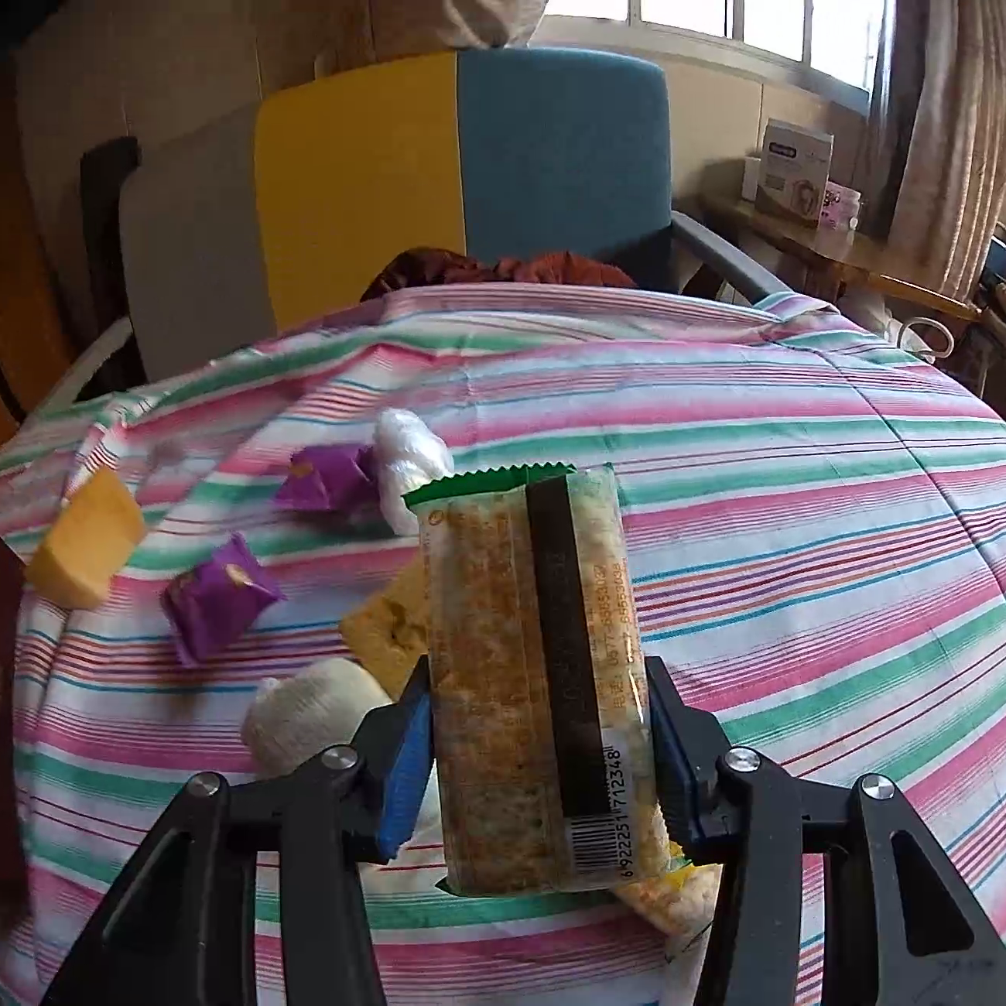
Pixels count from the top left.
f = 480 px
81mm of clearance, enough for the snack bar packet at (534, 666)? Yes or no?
yes
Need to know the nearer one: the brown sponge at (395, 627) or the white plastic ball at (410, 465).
the brown sponge
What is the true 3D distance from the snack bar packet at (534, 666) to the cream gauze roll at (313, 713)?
85mm
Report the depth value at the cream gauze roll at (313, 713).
135mm
